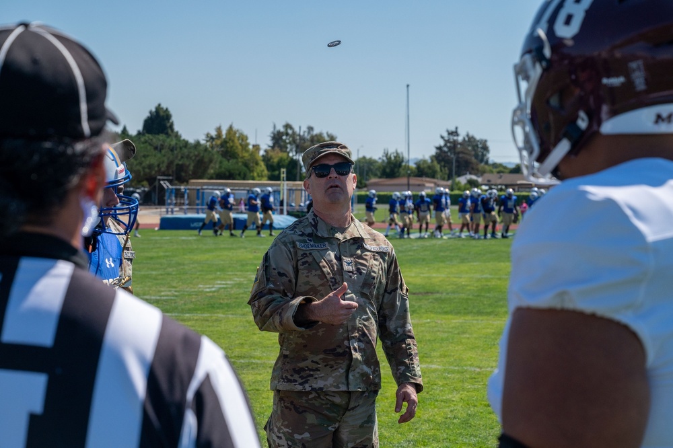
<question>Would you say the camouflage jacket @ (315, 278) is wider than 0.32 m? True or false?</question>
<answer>true</answer>
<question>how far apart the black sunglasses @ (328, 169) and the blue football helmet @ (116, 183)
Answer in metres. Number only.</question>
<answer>0.77</answer>
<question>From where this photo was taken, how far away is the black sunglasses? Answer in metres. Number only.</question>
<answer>4.09</answer>
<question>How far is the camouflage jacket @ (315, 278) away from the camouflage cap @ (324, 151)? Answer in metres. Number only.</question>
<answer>0.52</answer>
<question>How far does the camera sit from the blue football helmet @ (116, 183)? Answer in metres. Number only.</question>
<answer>4.06</answer>
